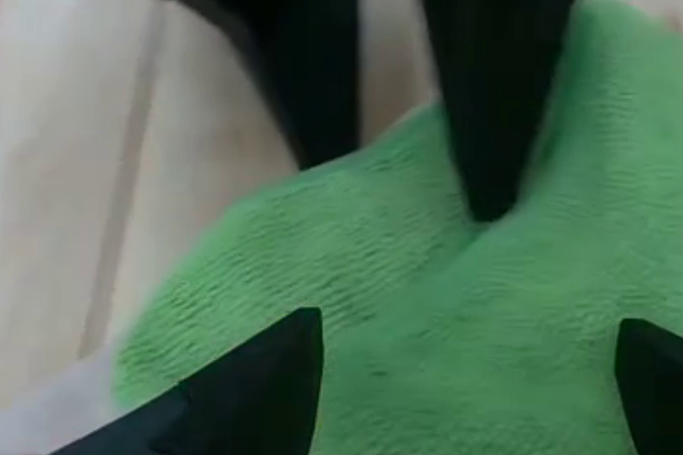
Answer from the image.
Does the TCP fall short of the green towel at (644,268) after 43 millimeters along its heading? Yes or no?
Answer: No
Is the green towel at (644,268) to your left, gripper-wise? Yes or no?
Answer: No
